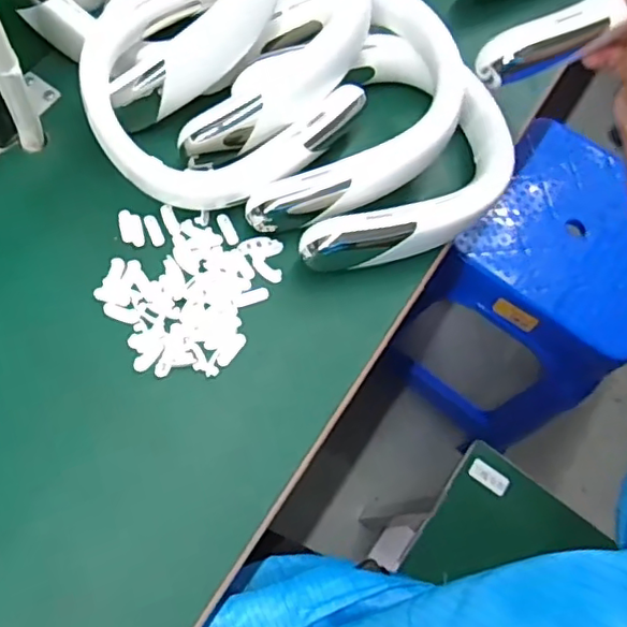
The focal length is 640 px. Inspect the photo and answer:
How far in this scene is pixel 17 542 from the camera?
1.375ft

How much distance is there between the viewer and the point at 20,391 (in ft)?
1.479

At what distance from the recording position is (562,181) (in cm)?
96.4

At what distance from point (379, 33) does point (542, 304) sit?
47.8 cm

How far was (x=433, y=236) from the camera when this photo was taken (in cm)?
49.1

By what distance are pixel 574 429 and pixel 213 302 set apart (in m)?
0.966

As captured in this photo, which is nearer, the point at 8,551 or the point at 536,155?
the point at 8,551

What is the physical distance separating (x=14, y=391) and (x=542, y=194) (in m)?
0.780

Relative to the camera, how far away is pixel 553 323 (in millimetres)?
887

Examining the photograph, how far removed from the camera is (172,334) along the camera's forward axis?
1.543 feet

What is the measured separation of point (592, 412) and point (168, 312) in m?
0.960

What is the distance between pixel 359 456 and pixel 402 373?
0.584 ft

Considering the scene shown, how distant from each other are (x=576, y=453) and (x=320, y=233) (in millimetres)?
943

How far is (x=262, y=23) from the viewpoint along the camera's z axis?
1.593ft

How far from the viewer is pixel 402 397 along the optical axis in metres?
1.250

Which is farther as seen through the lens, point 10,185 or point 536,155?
point 536,155

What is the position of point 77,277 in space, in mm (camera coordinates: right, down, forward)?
(-185, -29, 476)

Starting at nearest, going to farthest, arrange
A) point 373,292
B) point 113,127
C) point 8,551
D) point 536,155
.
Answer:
point 8,551 → point 113,127 → point 373,292 → point 536,155

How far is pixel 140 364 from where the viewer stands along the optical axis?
45.9 centimetres

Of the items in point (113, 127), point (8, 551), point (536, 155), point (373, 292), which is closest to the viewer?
point (8, 551)

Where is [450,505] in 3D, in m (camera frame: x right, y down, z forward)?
(0.142, 0.204, 0.739)

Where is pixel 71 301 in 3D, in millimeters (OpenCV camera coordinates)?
(-188, -10, 472)

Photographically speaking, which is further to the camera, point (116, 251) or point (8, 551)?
point (116, 251)
